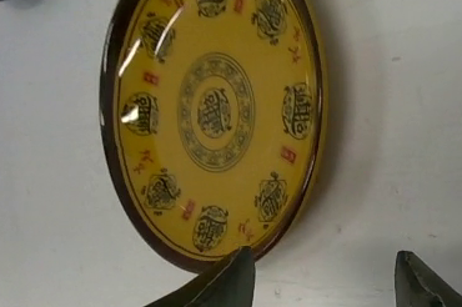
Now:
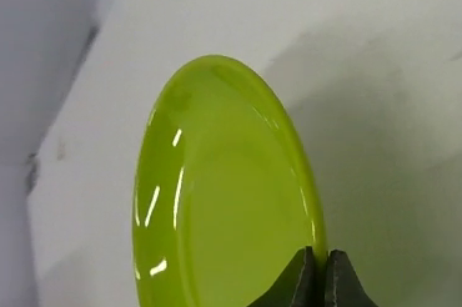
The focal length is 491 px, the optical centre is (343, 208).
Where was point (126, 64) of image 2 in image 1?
out of view
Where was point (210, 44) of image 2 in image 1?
out of view
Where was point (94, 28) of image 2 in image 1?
out of view
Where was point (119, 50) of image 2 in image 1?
out of view
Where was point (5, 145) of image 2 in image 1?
out of view
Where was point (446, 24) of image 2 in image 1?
out of view
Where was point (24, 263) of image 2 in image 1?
out of view
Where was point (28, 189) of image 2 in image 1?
out of view
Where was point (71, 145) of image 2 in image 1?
out of view
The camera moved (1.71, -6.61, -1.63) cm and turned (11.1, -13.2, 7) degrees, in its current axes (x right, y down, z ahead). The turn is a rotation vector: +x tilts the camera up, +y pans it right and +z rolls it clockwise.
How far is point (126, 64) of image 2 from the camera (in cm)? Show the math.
Match in image 1: out of view, so can't triangulate
Depth ≈ 44.5 cm
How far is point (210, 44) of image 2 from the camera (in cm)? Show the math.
Match in image 1: out of view, so can't triangulate
Depth ≈ 32.2 cm
